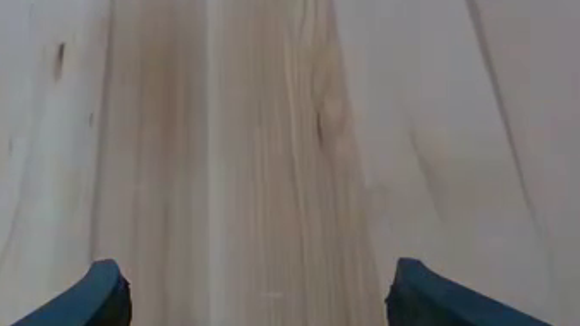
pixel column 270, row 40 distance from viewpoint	18.8 cm
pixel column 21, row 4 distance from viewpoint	19.2 cm
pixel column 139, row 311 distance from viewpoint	13.8 cm
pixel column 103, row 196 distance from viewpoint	15.5 cm
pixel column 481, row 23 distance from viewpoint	19.5 cm
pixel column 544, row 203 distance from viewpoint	16.2 cm
